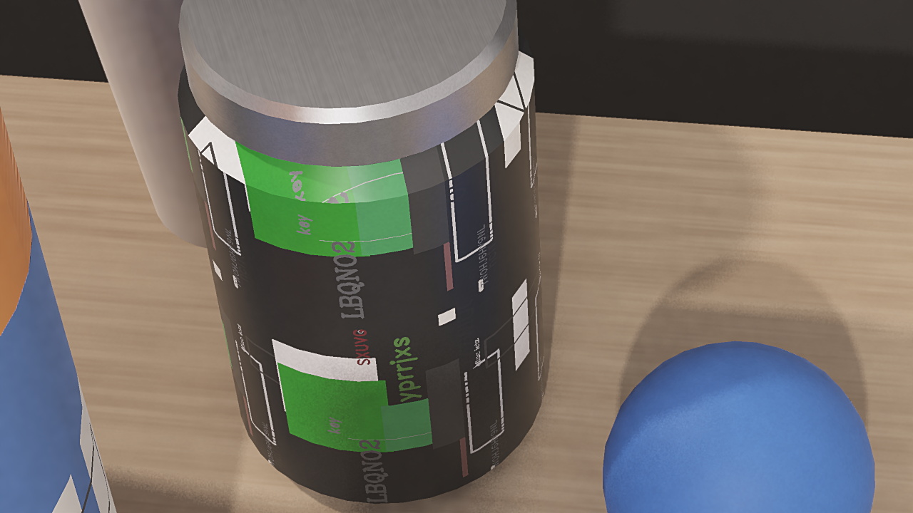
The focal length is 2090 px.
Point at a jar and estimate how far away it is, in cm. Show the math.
Location: (371, 233)
Edges: (208, 254), (539, 242)
Apparent span = √((539 - 208)² + (254 - 242)²) = 331 px
Physical span ≈ 7.0 cm
Distance from the camera = focal length × physical span / apparent span = 2090 × 7.0 / 331 = 44.2 cm
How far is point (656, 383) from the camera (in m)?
0.431
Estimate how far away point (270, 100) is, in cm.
39.1
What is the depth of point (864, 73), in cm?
74.5
